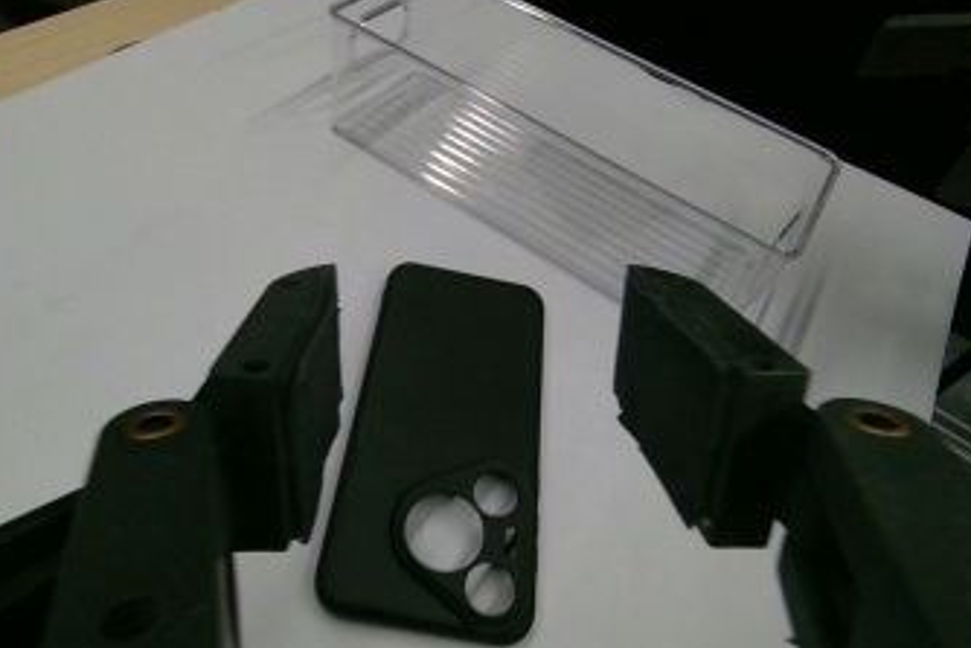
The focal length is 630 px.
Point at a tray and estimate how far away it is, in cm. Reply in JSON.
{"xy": [603, 158], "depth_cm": 28.4}
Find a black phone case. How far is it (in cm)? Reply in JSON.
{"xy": [449, 408], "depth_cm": 26.6}
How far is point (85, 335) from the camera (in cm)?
26.9
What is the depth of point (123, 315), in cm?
27.9
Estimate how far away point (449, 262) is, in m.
0.331
